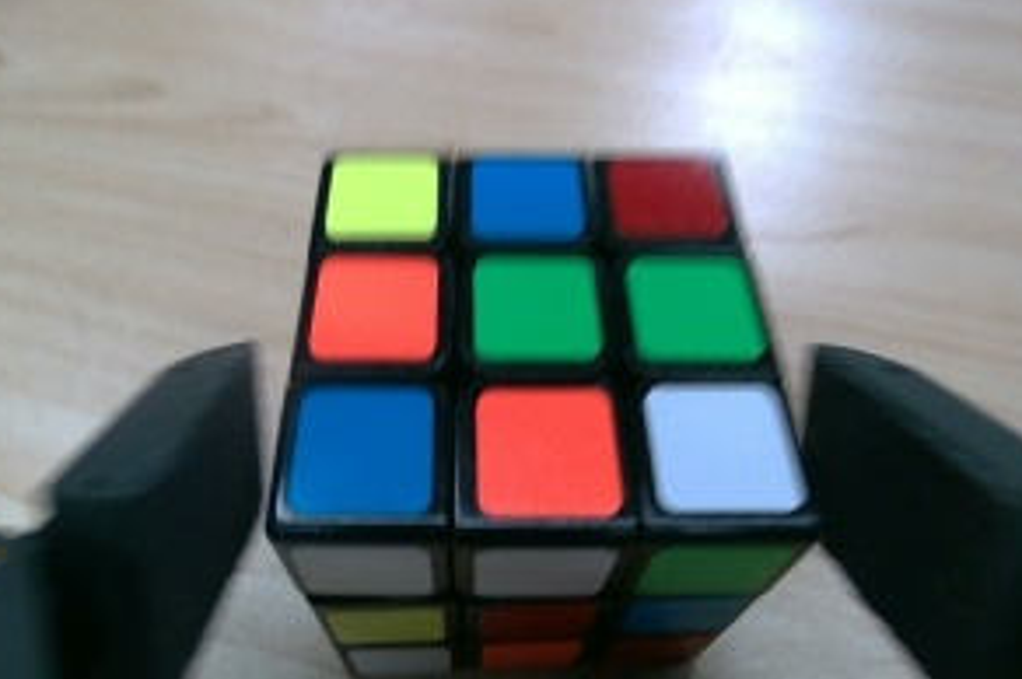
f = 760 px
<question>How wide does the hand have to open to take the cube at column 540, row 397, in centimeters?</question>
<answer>About 4.8 centimeters</answer>
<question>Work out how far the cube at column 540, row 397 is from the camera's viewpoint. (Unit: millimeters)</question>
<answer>About 73 millimeters</answer>
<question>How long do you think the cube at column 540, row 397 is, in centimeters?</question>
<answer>About 7.5 centimeters</answer>
